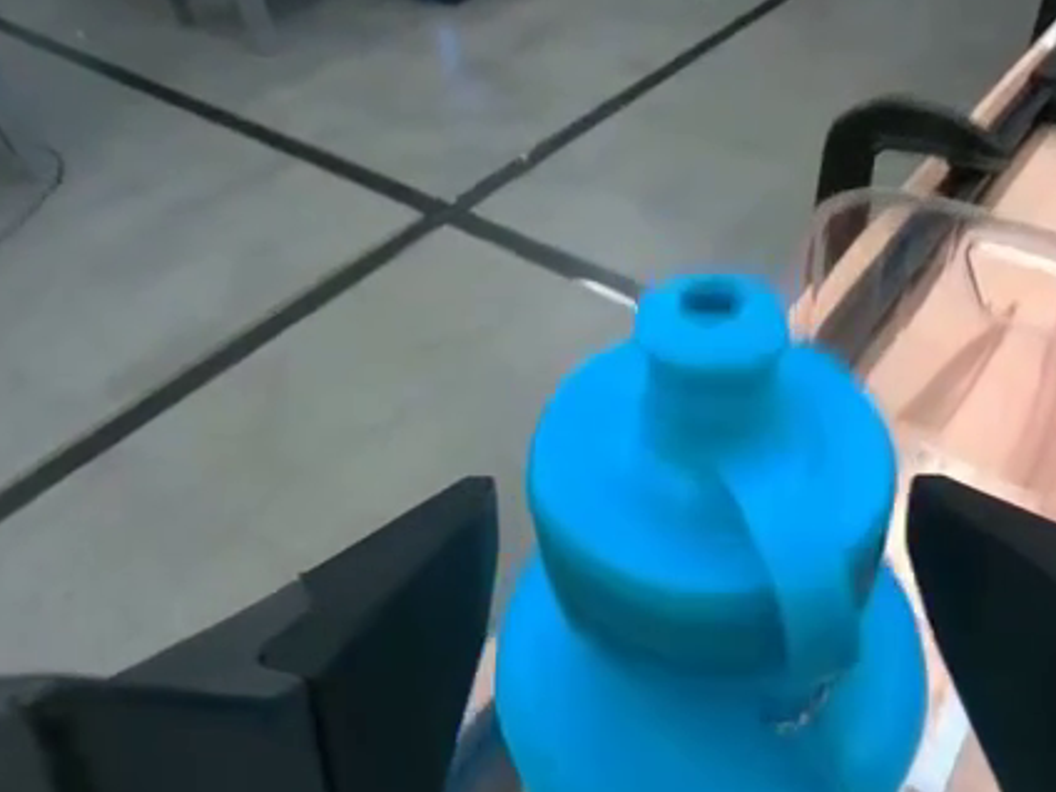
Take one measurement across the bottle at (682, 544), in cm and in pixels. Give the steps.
Actual size: about 4.0 cm
Opposite edges: (539, 544), (882, 544)
Apparent size = 882 - 539 = 343 px
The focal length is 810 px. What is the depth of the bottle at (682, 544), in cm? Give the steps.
Depth = focal length * actual size / apparent size = 810 * 4.0 / 343 = 9.4 cm
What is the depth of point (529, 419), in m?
1.548
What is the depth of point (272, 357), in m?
1.726
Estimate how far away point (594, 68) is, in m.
2.742
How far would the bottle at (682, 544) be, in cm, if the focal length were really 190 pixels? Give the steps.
Depth = focal length * actual size / apparent size = 190 * 4.0 / 343 = 2.2 cm
